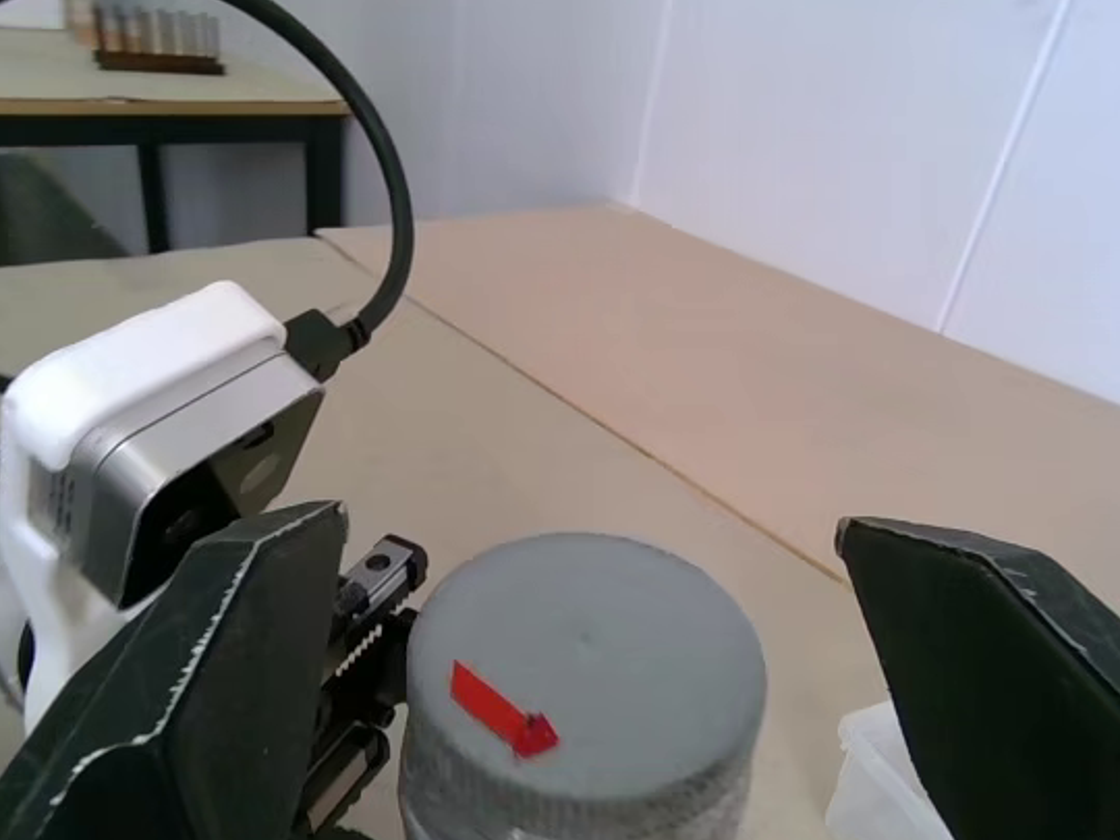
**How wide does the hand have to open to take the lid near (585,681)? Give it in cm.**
Best guess: 4.4 cm.

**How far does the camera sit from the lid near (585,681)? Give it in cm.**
Estimated at 9.4 cm.

